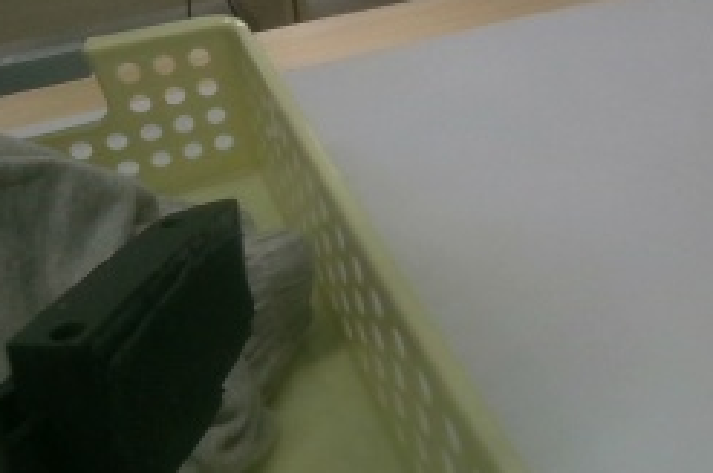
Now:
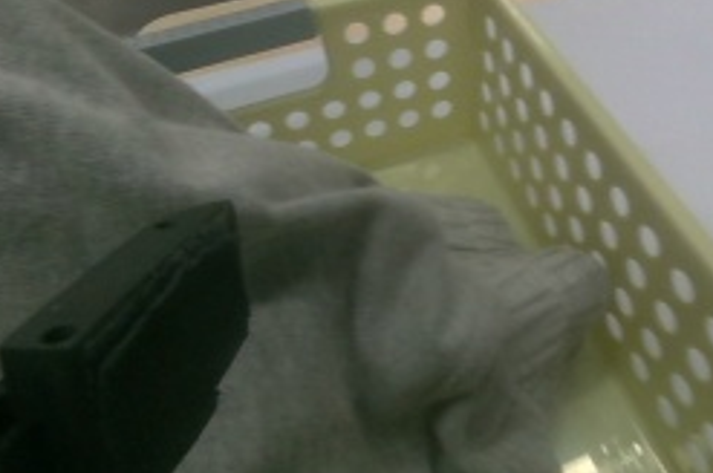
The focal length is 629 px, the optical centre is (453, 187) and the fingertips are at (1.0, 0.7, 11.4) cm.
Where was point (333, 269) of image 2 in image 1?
[27, 224]
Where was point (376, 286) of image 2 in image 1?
[63, 236]
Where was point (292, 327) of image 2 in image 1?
out of view
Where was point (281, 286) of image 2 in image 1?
out of view
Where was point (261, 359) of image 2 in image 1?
out of view
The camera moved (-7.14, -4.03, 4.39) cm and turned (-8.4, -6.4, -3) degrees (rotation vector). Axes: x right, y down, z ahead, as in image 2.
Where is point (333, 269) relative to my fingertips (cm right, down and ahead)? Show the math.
Same point in image 1: (27, 224)
Lens distortion: small
Corrected for the turn = (27, 224) rotated by (8.4, 6.4, 3) degrees = (122, 113)
Shift in x = 122 - 333 = -211 px
Pixels from centre = 122 - 453 = -331 px
Depth = (focal length * move right - pixels from centre * move ahead) / shift = (629 * (-7.14) - (-331) * 4.39) / (-211) = (-4491.06 - (-1453.09)) / (-211) = -3037.97 / (-211) = 14.4 cm
Right of the camera = (x - centre x) * depth / focal length = (333 - 453) * 14.4 / 629 = -2.7 cm
Down from the camera = (y - centre y) * depth / focal length = (269 - 187) * 14.4 / 629 = 1.9 cm
From the fingertips = (right, down, depth) - fingertips = (-2.7, 1.9, 14.4) - (1.0, 0.7, 11.4) = (-3.7, 1.2, 3.0) cm
Between the fingers? no
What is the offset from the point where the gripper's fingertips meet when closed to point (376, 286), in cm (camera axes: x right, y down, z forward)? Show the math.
Same point in image 1: (63, 236)
Lens distortion: small
Corrected for the turn = (63, 236) rotated by (8.4, 6.4, 3) degrees = (154, 126)
Shift in x = 154 - 376 = -222 px
Pixels from centre = 154 - 453 = -299 px
Depth = (focal length * move right - pixels from centre * move ahead) / shift = (629 * (-7.14) - (-299) * 4.39) / (-222) = (-4491.06 - (-1312.61)) / (-222) = -3178.45 / (-222) = 14.3 cm
Right of the camera = (x - centre x) * depth / focal length = (376 - 453) * 14.3 / 629 = -1.8 cm
Down from the camera = (y - centre y) * depth / focal length = (286 - 187) * 14.3 / 629 = 2.3 cm
From the fingertips = (right, down, depth) - fingertips = (-1.8, 2.3, 14.3) - (1.0, 0.7, 11.4) = (-2.8, 1.6, 2.9) cm
Between the fingers? no
